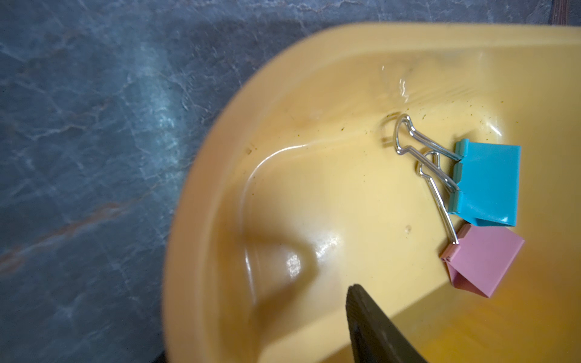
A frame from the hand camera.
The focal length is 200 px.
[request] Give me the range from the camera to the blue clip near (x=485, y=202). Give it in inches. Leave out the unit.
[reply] 5.4
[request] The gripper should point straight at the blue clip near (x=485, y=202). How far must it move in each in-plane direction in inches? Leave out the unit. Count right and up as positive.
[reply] [+5.2, +0.5]
